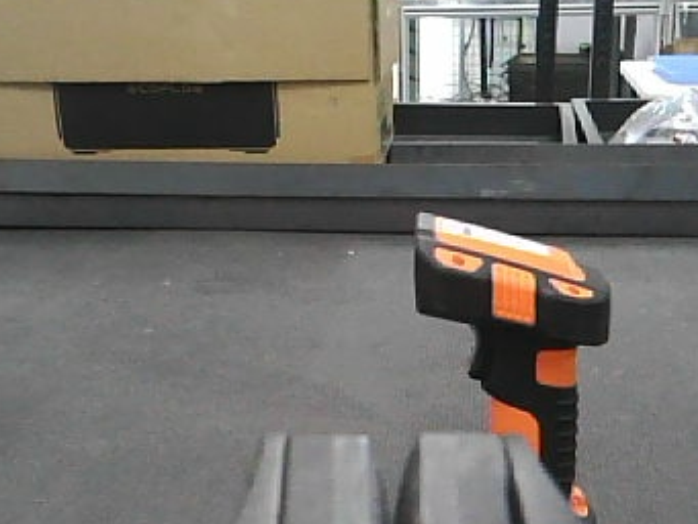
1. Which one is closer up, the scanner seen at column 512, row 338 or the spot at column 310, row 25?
the scanner seen at column 512, row 338
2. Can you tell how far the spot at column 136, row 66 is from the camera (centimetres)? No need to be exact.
112 centimetres
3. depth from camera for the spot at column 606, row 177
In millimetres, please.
1054 millimetres
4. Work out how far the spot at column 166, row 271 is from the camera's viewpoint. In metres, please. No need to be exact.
1.02 metres
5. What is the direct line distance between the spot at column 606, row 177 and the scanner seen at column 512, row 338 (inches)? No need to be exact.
24 inches
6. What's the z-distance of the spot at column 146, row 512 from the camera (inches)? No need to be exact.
24 inches
